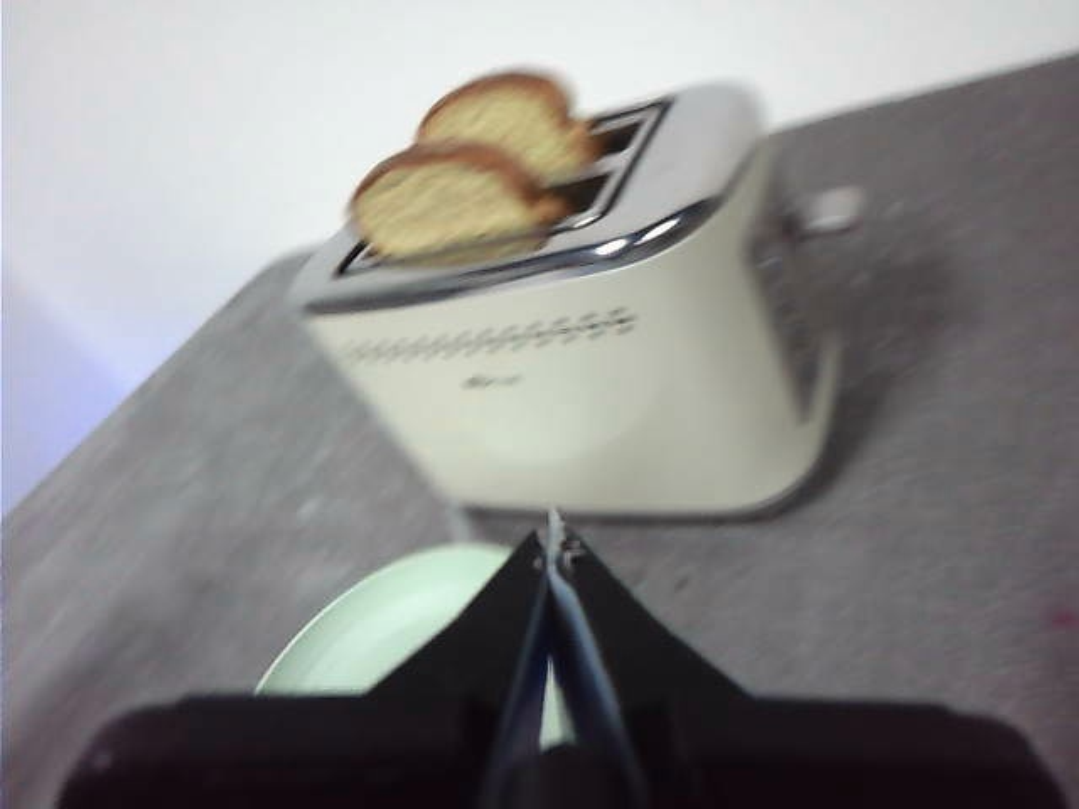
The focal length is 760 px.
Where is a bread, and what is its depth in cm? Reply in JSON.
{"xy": [515, 113], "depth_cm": 37.6}
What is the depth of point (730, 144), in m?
0.312
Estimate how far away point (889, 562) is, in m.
0.346
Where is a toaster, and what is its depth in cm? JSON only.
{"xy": [638, 363], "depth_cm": 32.6}
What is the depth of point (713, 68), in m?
0.709
